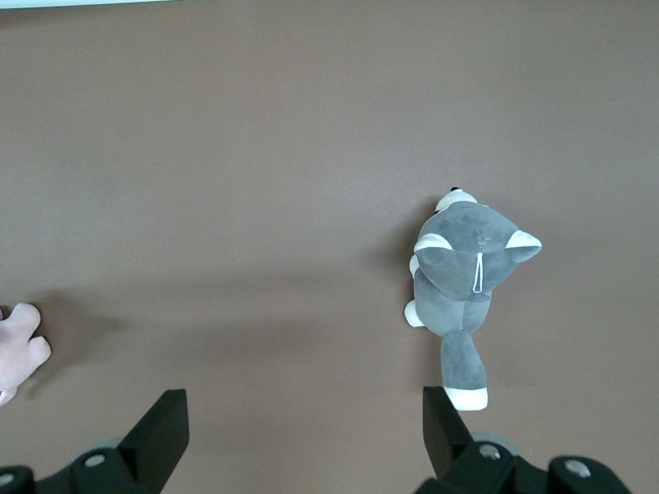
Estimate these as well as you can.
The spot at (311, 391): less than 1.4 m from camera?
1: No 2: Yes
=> 2
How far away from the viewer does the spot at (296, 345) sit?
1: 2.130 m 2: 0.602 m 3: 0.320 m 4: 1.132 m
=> 2
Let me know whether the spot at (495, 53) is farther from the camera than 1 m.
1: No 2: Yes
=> 1
